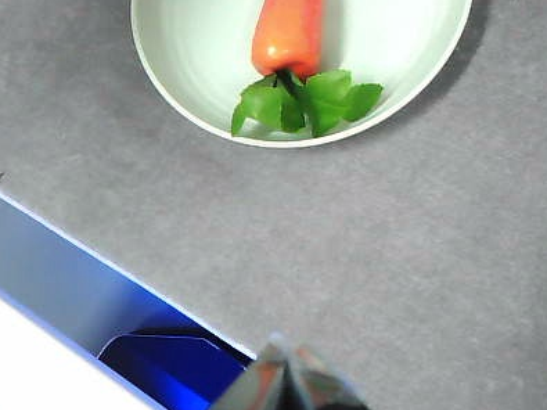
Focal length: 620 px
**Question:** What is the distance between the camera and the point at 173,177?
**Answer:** 37.2 cm

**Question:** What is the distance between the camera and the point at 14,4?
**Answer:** 42.9 cm

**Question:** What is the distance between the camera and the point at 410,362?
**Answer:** 31.6 cm

